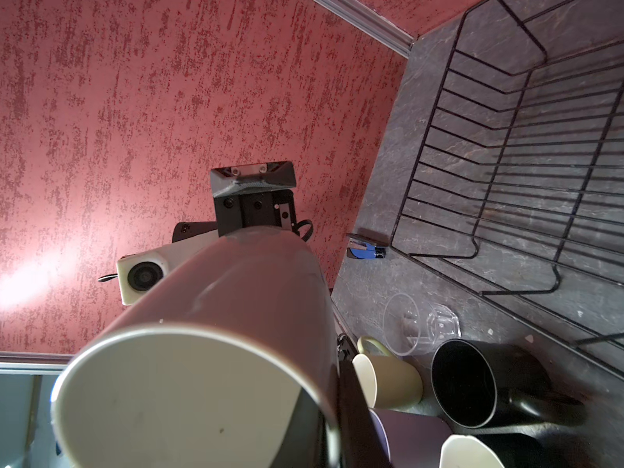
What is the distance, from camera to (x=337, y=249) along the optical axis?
855 millimetres

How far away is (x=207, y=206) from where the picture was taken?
71.4 cm

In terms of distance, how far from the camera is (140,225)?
0.69 metres

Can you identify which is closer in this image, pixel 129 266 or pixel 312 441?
pixel 312 441

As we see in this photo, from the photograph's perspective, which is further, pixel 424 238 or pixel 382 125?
pixel 382 125

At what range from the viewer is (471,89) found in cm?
46.1

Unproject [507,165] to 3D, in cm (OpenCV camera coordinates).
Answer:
(28.7, -9.4, 36.8)

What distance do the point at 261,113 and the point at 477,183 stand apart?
0.53m

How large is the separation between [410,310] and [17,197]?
2.824 feet

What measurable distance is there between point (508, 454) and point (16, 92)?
3.131ft

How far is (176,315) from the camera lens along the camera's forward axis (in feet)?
0.24

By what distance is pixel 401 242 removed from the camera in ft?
1.83

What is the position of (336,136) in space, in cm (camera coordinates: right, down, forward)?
(7.3, -26.6, 75.2)

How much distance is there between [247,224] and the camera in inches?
8.84

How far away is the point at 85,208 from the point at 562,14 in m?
0.95

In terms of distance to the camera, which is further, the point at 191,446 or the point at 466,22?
the point at 466,22

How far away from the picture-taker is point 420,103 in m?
0.59
